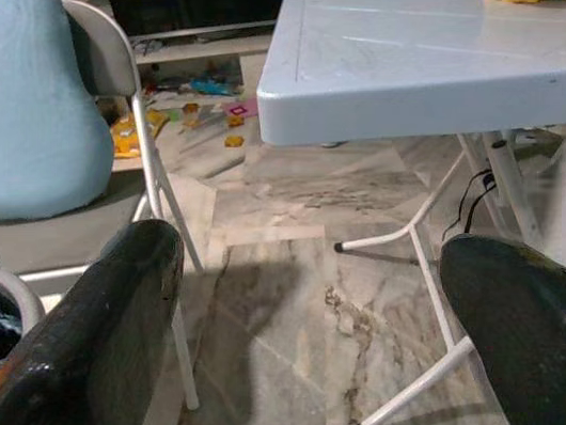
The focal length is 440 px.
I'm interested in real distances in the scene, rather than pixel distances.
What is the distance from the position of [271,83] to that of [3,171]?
68.3cm

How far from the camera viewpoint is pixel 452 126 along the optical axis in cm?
32.3

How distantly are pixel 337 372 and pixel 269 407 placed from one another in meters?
0.17

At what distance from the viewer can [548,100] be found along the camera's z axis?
1.013 ft

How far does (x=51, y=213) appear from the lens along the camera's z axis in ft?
2.75

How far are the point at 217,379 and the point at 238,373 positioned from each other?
0.05 metres

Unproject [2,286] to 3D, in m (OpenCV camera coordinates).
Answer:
(-0.257, 0.068, 0.400)

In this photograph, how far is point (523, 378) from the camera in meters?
0.07

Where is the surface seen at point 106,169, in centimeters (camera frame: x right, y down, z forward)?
(-34.5, -8.4, 85.7)

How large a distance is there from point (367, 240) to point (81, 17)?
0.87 meters

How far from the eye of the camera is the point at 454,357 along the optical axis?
78.4 centimetres

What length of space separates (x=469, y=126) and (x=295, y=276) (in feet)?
3.09

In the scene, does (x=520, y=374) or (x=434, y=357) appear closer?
(x=520, y=374)

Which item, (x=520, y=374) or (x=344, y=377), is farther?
(x=344, y=377)

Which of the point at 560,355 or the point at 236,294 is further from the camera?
the point at 236,294

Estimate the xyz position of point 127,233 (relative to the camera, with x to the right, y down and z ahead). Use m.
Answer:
(-0.031, 0.004, 0.088)

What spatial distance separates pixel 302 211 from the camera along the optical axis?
1.47 meters

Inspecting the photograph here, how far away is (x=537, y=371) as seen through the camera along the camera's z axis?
68 mm

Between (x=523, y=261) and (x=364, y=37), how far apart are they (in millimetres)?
398

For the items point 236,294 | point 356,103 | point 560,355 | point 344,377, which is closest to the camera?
point 560,355

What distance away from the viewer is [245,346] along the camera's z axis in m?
1.05

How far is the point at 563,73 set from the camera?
0.30 m

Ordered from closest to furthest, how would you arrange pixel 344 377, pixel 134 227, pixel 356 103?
pixel 134 227 < pixel 356 103 < pixel 344 377
